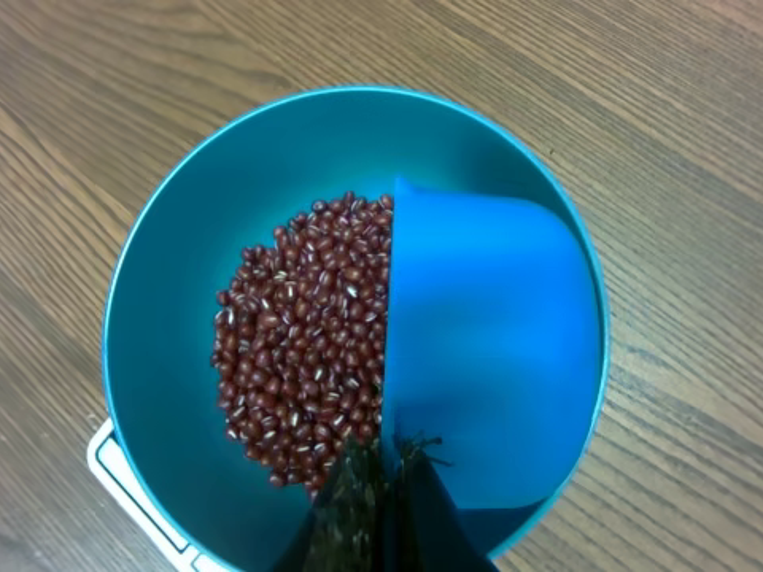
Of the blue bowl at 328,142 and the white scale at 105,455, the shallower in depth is the blue bowl.
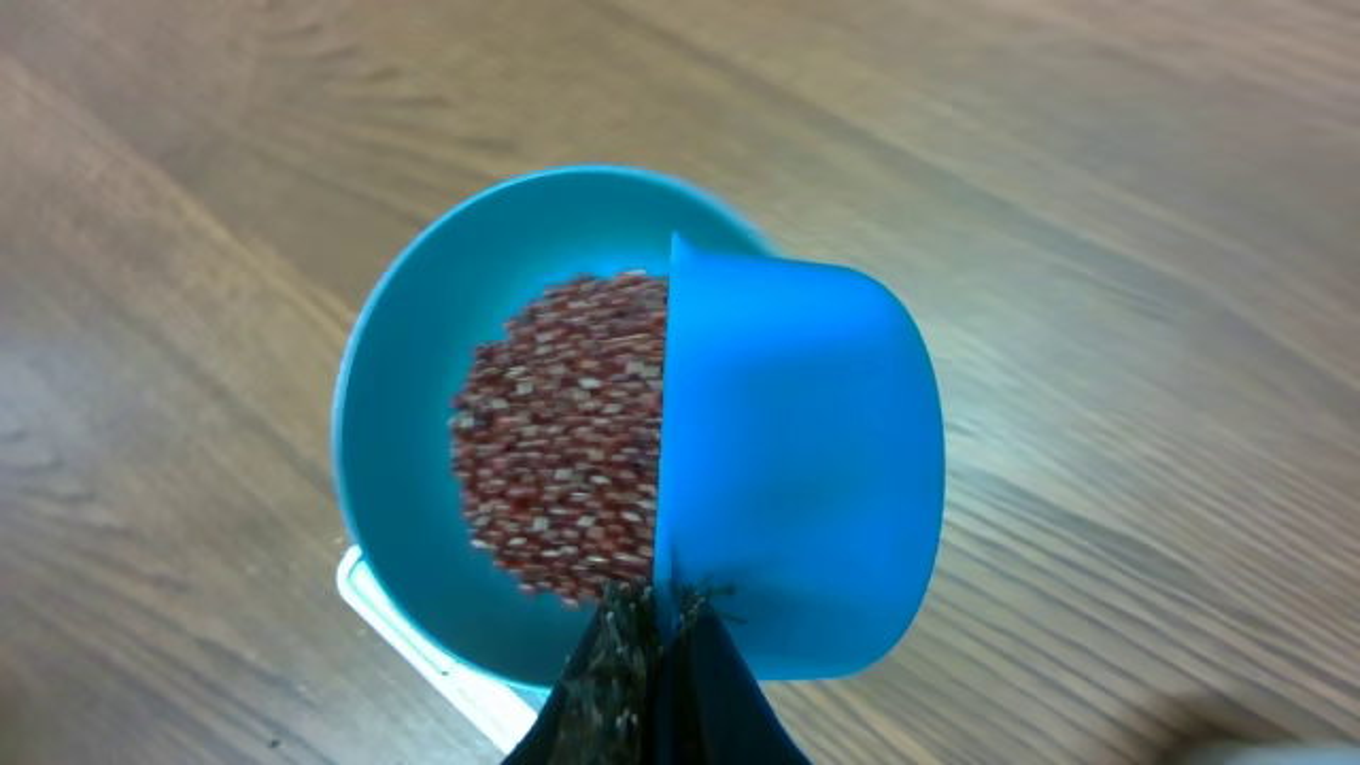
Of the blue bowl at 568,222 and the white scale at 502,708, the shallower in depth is the blue bowl.
